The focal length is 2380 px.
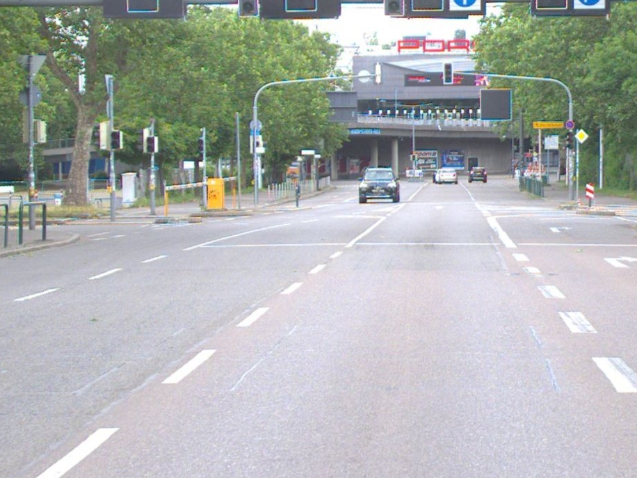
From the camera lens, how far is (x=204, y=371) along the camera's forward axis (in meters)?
17.7

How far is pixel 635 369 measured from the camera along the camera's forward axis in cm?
1774

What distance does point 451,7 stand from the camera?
53868mm

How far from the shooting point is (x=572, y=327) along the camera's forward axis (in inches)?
876

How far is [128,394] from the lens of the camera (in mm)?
16052
